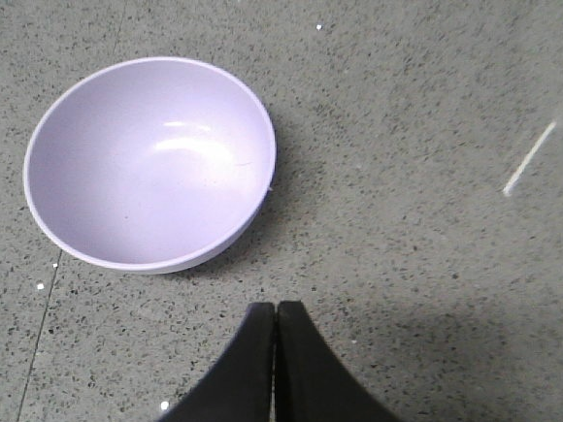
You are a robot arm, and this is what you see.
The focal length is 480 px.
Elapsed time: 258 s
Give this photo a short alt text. An empty pale purple bowl sits on a speckled grey surface, with a dark gripper at the bottom edge.
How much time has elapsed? 258 seconds
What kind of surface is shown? It is a grey, speckled surface that looks like stone or concrete.
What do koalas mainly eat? Eucalyptus leaves
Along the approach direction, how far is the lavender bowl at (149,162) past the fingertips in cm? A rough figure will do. 20 centimeters
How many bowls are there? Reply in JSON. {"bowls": 1}
